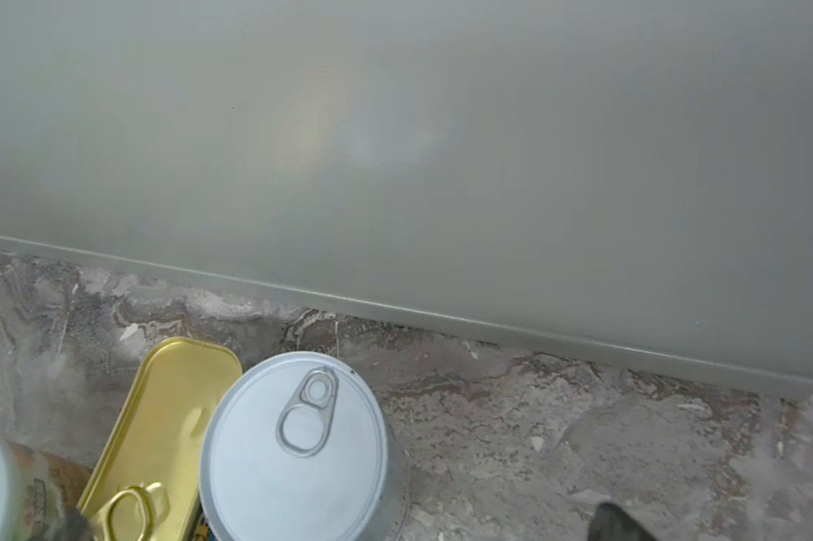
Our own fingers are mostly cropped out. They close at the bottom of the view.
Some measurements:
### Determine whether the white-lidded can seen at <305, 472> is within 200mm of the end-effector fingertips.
Yes

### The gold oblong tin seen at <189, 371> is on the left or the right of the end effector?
Left

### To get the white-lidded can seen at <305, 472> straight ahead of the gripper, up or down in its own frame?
Down

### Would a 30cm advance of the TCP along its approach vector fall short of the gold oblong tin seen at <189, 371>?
No

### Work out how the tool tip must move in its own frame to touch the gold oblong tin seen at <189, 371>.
65mm to the left; 70mm down; 127mm forward

